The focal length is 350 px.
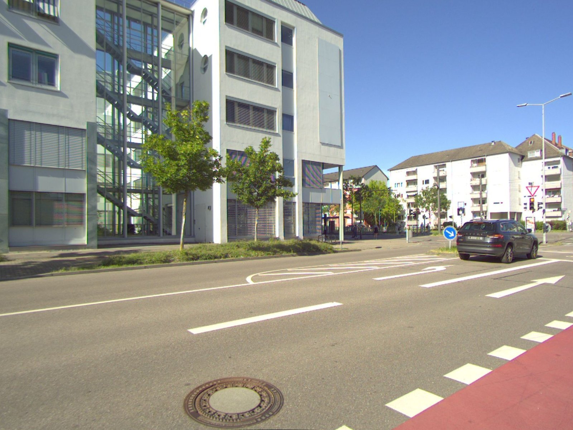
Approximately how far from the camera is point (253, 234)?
2252cm

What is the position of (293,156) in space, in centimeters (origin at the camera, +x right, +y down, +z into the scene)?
(55, -469, 2971)

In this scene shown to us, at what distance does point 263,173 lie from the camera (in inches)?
880

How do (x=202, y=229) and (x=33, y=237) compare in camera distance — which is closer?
(x=33, y=237)

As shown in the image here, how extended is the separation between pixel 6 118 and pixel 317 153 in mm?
21866

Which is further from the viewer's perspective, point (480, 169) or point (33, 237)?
point (480, 169)

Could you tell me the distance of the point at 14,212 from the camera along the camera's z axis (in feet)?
59.1

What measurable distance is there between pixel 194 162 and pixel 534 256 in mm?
14843

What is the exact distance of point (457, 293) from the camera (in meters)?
7.56

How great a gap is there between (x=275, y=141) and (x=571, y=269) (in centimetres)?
2103

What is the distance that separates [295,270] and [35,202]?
1602cm

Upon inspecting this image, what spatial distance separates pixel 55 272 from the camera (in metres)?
11.2

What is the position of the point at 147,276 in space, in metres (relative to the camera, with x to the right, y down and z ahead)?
(-4.03, 1.70, 10.08)

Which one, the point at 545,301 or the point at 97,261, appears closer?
the point at 545,301

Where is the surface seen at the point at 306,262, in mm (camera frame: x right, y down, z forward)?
(707, 1705, 13049)

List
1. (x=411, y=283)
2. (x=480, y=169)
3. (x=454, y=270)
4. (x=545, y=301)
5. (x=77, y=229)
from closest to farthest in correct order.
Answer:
(x=545, y=301) < (x=411, y=283) < (x=454, y=270) < (x=77, y=229) < (x=480, y=169)

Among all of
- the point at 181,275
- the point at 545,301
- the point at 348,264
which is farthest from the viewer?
the point at 348,264

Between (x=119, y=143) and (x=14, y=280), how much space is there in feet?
67.1

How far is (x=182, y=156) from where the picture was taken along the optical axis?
14.6 meters

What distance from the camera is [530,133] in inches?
3059

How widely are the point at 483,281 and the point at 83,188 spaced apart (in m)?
19.9

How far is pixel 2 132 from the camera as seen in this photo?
1735cm

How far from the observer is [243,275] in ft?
31.9
